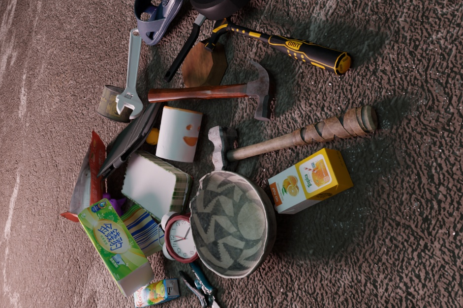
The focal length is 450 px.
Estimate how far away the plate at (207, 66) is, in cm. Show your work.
Edge pixels: (205, 39), (205, 86)
Real span parallel to the image plane ≈ 9.9 cm
Span in pixels = 86 − 39 = 47 px
Distance from the camera = focal length × real span / span in pixels = 450 × 9.9 / 47 = 94.8 cm
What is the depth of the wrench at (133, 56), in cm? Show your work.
Edge pixels: (131, 30), (133, 119)
Real span parallel to the image plane ≈ 22.1 cm
Span in pixels = √((133 − 131)² + (119 − 30)²) = 89 px
Distance from the camera = focal length × real span / span in pixels = 450 × 22.1 / 89 = 111.7 cm
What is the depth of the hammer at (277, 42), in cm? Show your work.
Edge pixels: (211, 32), (351, 60)
Real span parallel to the image plane ≈ 24.9 cm
Span in pixels = √((351 − 211)² + (60 − 32)²) = 143 px
Distance from the camera = focal length × real span / span in pixels = 450 × 24.9 / 143 = 78.4 cm
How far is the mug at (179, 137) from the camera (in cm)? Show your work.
Edge pixels: (183, 109), (173, 160)
Real span parallel to the image plane ≈ 11.0 cm
Span in pixels = √((183 − 173)² + (160 − 109)²) = 52 px
Distance from the camera = focal length × real span / span in pixels = 450 × 11.0 / 52 = 95.2 cm
